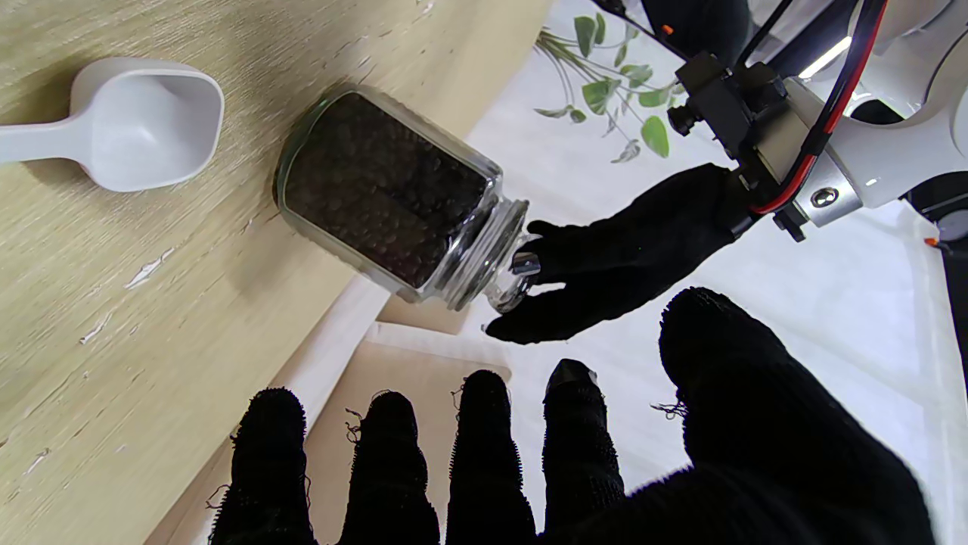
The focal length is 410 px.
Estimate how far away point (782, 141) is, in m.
0.210
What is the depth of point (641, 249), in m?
0.249
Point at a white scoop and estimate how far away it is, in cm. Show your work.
Position in the image: (122, 122)
Endpoints: (105, 188), (118, 56)
Apparent span = sqrt((118 - 105)**2 + (188 - 56)**2) = 133 px
Real span ~ 4.1 cm
Distance from the camera = focal length * real span / apparent span = 410 * 4.1 / 133 = 12.6 cm
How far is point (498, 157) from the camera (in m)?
0.814
